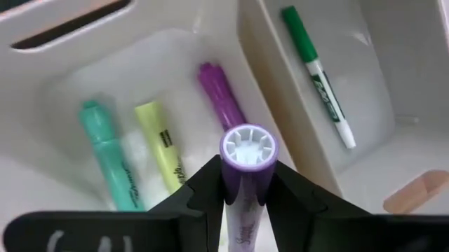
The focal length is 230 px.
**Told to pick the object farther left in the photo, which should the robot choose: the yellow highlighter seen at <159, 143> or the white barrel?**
The yellow highlighter.

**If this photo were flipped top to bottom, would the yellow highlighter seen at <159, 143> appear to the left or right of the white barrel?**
Left.

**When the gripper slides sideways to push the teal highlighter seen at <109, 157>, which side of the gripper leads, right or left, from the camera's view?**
Left.

